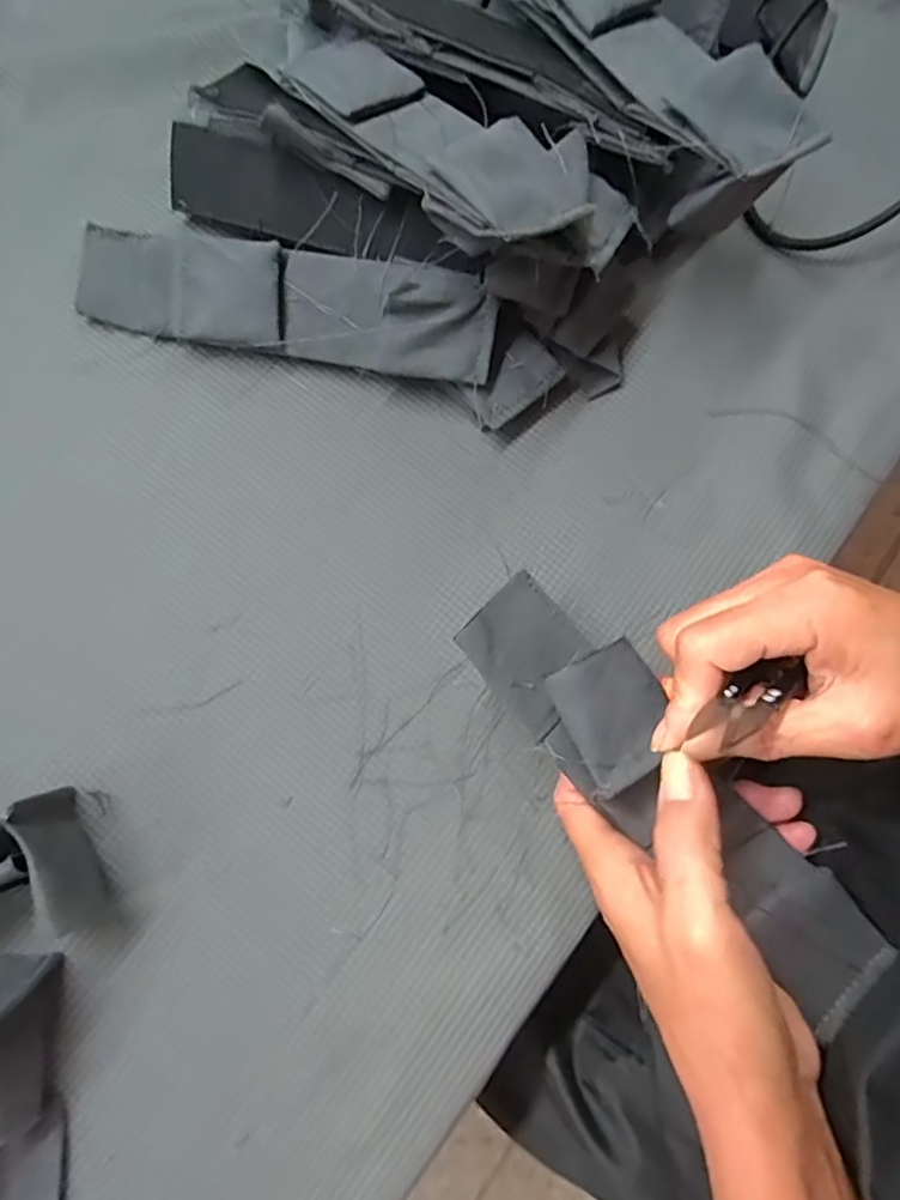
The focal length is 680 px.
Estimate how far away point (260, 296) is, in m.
0.305
